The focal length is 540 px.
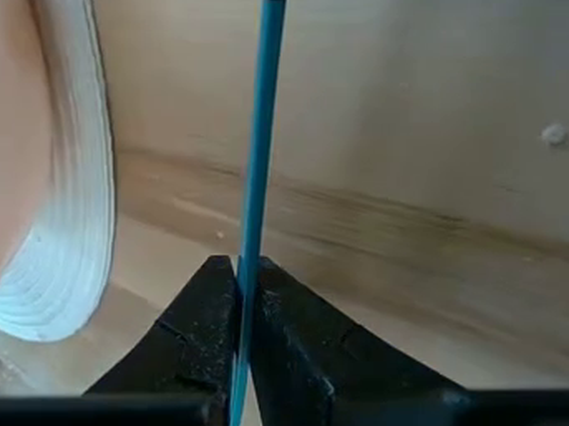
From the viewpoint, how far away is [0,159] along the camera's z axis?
0.107 meters

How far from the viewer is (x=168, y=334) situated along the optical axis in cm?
7.3

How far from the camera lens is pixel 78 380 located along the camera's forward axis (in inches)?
9.82

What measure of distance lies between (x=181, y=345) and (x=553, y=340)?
0.188ft

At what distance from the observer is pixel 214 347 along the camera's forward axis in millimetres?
70

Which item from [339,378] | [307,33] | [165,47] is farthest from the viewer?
[165,47]

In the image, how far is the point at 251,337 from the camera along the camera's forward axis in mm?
97

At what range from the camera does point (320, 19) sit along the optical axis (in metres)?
0.084

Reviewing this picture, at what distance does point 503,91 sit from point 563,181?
1.4 cm

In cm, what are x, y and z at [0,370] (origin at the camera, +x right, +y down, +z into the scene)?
(-19.2, 10.8, 34.6)

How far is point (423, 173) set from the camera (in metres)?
0.088

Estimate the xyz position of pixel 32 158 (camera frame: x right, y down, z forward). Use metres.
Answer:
(-0.058, -0.013, 0.118)

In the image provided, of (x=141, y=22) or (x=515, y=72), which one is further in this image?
(x=141, y=22)

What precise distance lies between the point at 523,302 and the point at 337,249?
32 mm

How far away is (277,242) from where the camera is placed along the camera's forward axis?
0.117m

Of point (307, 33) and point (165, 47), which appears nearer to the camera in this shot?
point (307, 33)

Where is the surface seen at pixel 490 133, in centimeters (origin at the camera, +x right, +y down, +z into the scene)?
(2.8, -1.1, 7.9)

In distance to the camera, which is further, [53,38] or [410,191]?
[53,38]

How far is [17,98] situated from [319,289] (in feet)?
0.250

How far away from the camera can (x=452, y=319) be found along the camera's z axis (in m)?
0.100

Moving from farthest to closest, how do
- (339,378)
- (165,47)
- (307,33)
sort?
1. (165,47)
2. (307,33)
3. (339,378)

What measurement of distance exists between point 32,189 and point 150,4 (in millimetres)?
52
